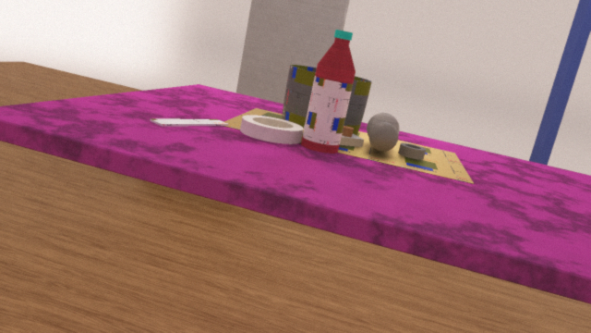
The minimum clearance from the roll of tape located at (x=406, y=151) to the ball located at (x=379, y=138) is 12 mm.
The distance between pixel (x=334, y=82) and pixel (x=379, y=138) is 173 mm.
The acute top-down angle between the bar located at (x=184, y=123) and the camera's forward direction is 38°.
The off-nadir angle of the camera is 76°.
